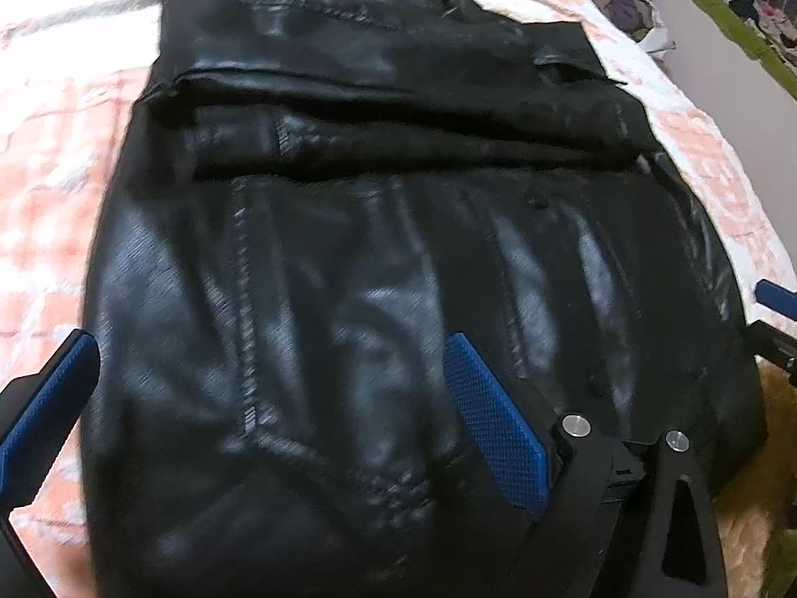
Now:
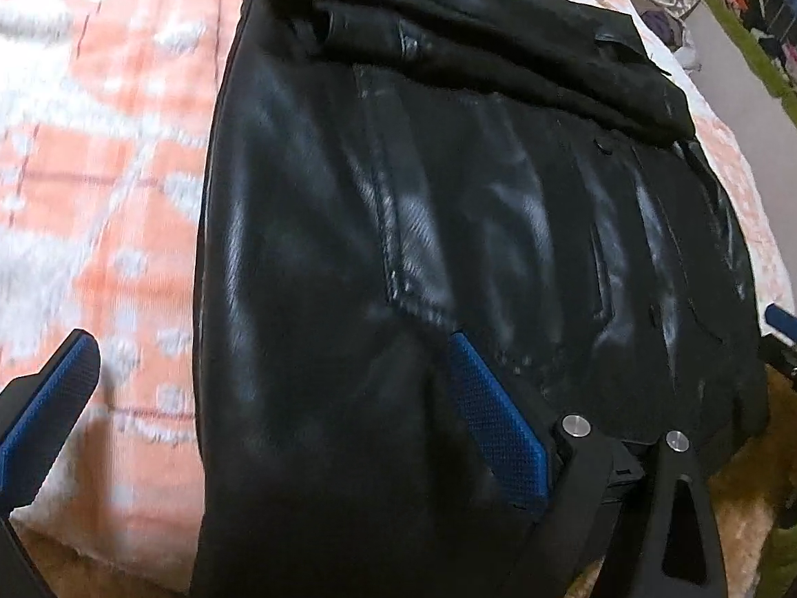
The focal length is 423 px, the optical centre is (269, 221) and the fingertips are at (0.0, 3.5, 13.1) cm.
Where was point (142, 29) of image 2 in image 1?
[41, 166]
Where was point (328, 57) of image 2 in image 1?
[204, 176]
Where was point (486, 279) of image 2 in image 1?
[356, 398]
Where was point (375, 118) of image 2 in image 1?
[243, 243]
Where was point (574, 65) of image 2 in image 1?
[500, 111]
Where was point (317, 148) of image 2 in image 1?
[178, 289]
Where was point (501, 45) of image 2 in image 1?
[408, 113]
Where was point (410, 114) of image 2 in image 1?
[280, 231]
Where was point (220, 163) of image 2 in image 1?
[88, 317]
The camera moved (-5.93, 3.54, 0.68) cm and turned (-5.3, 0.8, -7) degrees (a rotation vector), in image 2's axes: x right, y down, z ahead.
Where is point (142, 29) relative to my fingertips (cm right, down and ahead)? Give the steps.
Match in image 1: (41, 166)
Lens distortion: too large to triangulate
Estimated depth ~ 19.7 cm
Right of the camera ~ -6.6 cm
Down from the camera ~ -10.0 cm
Offset = (right, down, depth) - fingertips = (-6.6, -10.0, 19.7) - (0.0, 3.5, 13.1) = (-6.6, -13.5, 6.6) cm
Between the fingers? no
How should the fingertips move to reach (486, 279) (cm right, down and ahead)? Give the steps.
Match in image 1: (356, 398)
Lens distortion: too large to triangulate
Estimated depth ~ 14.5 cm
Right of the camera ~ 8.3 cm
Down from the camera ~ 2.2 cm
Offset = (right, down, depth) - fingertips = (8.3, 2.2, 14.5) - (0.0, 3.5, 13.1) = (8.3, -1.3, 1.4) cm
Between the fingers? no
